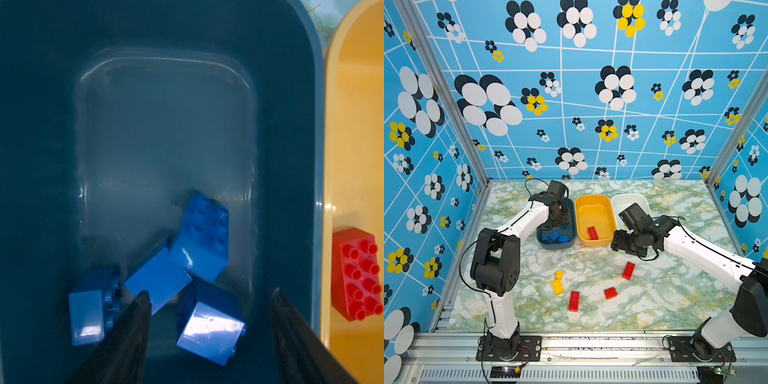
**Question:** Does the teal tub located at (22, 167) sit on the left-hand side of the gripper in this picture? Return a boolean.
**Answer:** true

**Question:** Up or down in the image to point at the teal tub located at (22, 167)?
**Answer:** up

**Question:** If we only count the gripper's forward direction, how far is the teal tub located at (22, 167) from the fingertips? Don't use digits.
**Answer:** forty-four millimetres

